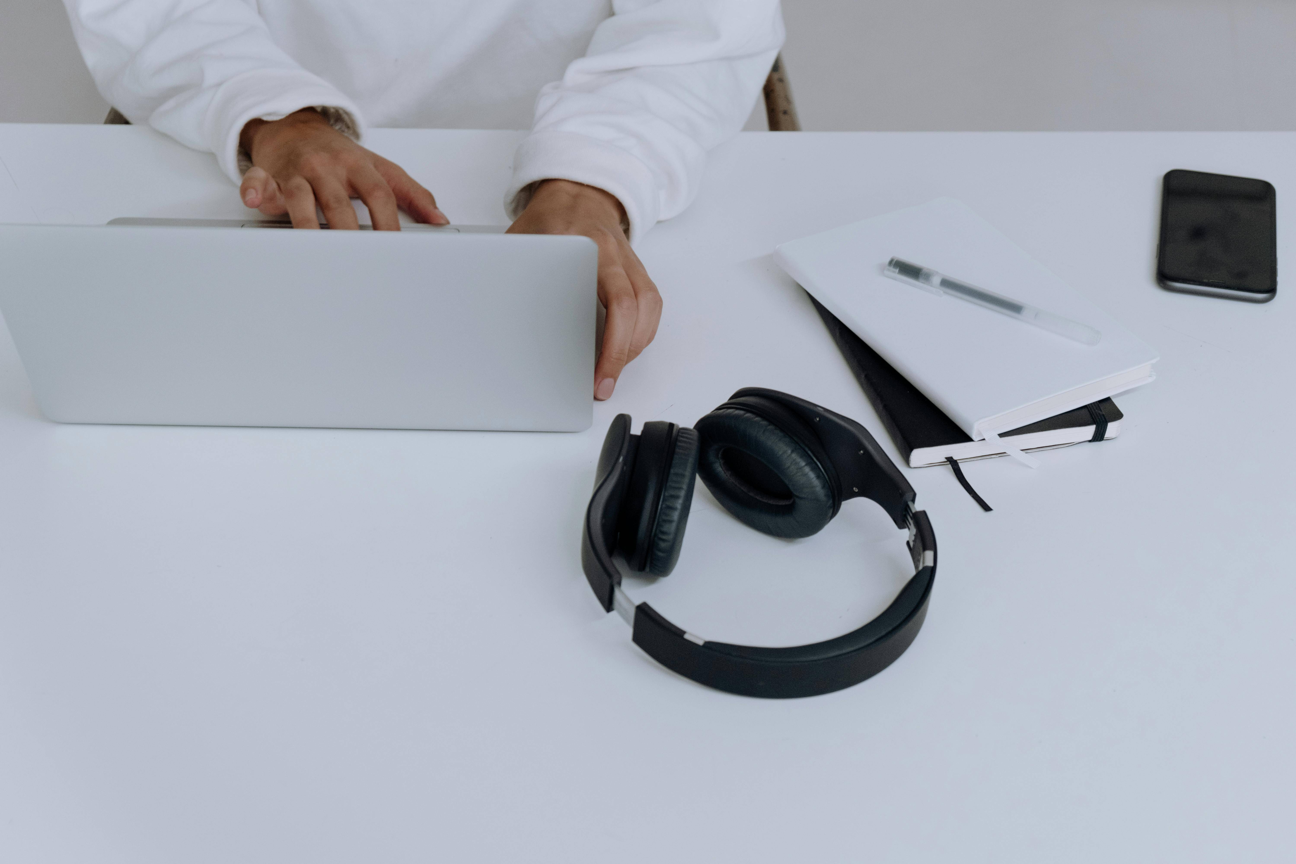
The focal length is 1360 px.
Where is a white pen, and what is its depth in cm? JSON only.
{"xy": [989, 302], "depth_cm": 83.3}
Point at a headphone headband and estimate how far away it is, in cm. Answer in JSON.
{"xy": [754, 659], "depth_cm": 61.2}
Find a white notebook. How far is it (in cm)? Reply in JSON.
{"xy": [960, 330], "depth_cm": 81.5}
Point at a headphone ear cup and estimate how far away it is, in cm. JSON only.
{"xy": [674, 505], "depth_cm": 65.4}
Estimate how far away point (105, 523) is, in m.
0.707
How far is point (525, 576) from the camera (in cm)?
68.7
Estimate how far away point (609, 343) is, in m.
0.766
